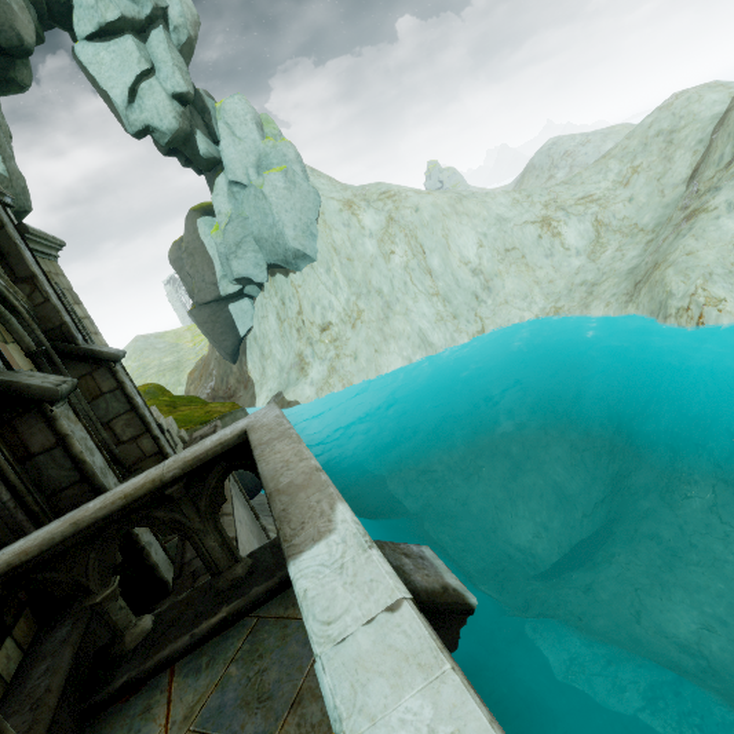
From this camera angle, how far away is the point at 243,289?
103 ft

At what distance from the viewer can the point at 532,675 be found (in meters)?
11.9

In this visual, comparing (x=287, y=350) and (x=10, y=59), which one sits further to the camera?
(x=287, y=350)

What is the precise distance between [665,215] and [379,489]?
19.8 metres

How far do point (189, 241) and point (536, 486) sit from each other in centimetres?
2739

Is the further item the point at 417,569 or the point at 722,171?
the point at 722,171

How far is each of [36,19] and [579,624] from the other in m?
33.1

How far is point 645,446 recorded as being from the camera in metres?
18.1

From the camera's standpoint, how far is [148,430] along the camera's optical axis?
7651mm

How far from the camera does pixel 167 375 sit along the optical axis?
44.5m

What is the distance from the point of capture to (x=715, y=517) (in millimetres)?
15510

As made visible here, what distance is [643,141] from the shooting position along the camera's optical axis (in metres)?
24.2

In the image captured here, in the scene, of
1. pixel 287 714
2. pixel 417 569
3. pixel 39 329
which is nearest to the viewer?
pixel 287 714

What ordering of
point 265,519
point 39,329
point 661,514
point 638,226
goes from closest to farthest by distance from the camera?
point 39,329
point 265,519
point 661,514
point 638,226

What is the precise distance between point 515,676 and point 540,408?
13400 mm

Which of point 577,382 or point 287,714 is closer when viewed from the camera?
point 287,714

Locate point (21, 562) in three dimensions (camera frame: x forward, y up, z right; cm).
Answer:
(358, -158, -281)

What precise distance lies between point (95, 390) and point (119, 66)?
77.6ft

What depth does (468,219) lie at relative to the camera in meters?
27.2

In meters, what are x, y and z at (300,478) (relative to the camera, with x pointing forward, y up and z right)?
(2.67, -0.66, -0.40)

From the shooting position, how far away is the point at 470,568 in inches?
704

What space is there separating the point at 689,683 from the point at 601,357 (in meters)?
13.2

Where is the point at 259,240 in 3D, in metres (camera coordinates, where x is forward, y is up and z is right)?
(28.95, 8.55, -7.25)
